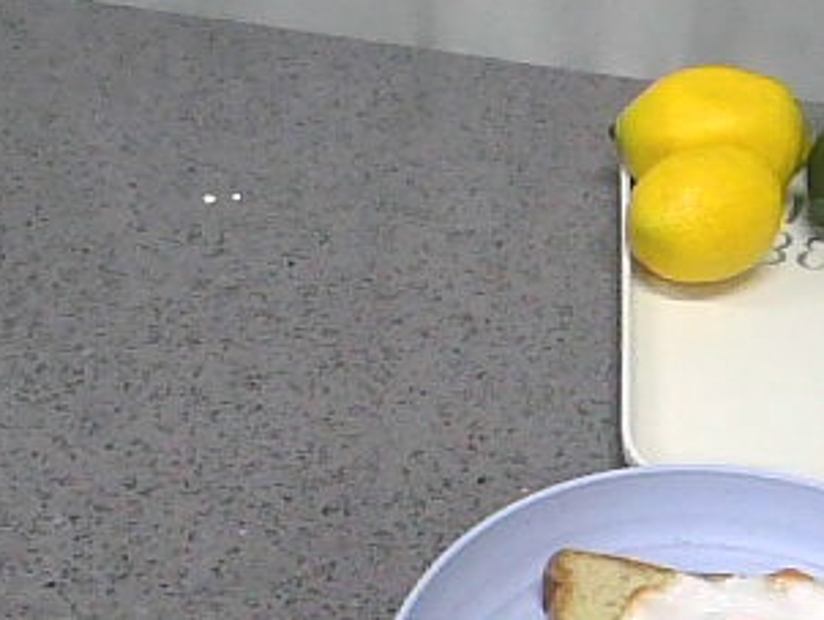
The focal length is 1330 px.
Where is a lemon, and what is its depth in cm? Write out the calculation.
Location: (705, 208)
Endpoints: (628, 214), (781, 214)
Size in pixels = 781 − 628 = 153 px
Physical size ≈ 6.5 cm
Depth = focal length × physical size ÷ size in pixels = 1330 × 6.5 ÷ 153 = 56.5 cm
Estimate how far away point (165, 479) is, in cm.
45.4
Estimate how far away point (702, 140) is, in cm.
58.5
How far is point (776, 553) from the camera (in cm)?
44.7
